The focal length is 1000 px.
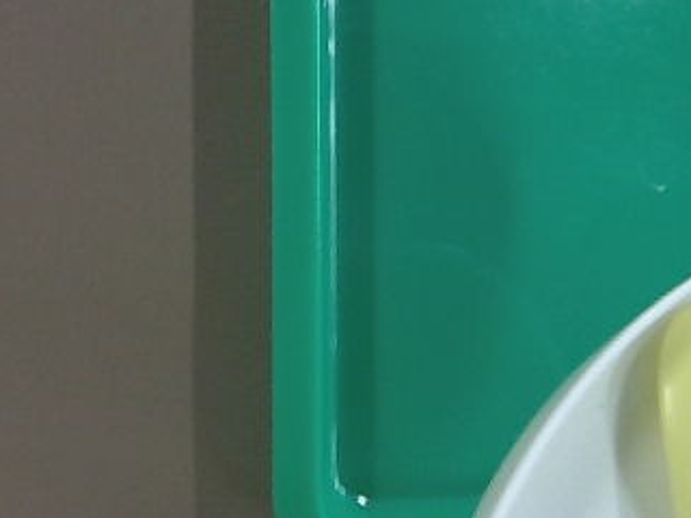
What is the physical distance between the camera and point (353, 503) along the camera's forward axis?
317mm

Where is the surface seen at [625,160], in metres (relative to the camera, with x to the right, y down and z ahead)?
(0.095, -0.033, 0.340)

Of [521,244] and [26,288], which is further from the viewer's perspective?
[521,244]

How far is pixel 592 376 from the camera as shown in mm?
179

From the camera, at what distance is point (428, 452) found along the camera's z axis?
12.92 inches

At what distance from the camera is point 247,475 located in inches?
12.47

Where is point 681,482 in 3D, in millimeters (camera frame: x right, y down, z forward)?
(63, 42, 186)

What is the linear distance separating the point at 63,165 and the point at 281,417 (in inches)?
4.00

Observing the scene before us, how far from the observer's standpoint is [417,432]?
32.7cm

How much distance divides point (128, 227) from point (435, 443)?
0.121 m

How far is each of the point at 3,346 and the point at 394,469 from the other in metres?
0.128

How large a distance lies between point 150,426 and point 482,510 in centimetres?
16.1

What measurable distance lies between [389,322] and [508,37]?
0.335ft

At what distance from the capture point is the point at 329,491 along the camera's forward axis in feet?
0.996

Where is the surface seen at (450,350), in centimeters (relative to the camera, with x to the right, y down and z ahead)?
(3.4, 3.0, 33.0)

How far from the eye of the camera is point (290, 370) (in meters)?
0.289

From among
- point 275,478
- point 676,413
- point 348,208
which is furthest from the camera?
point 348,208

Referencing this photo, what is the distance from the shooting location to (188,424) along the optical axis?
1.028 ft

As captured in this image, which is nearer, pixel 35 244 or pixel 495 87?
pixel 35 244

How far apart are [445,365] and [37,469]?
0.132m

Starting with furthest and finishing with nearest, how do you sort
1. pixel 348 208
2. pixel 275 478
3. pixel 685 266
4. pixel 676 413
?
pixel 685 266 → pixel 348 208 → pixel 275 478 → pixel 676 413

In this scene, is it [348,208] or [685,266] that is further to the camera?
[685,266]

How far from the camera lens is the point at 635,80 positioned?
341 mm
